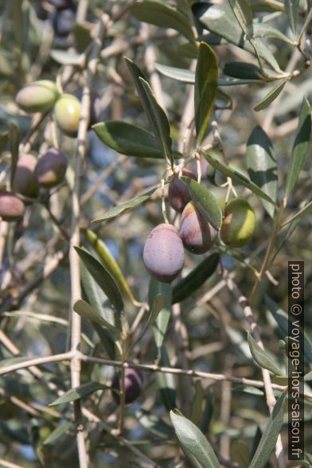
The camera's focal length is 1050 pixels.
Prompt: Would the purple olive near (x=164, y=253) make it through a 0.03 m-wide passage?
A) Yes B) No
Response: A

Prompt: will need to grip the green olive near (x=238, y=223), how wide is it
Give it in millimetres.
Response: 12 mm.

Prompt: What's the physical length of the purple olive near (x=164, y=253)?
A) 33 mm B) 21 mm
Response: B

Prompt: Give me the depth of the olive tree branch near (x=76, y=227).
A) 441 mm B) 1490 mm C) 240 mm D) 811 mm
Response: A

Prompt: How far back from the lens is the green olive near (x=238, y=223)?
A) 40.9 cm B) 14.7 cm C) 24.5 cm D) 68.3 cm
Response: A

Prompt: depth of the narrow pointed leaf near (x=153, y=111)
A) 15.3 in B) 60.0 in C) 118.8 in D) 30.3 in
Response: A

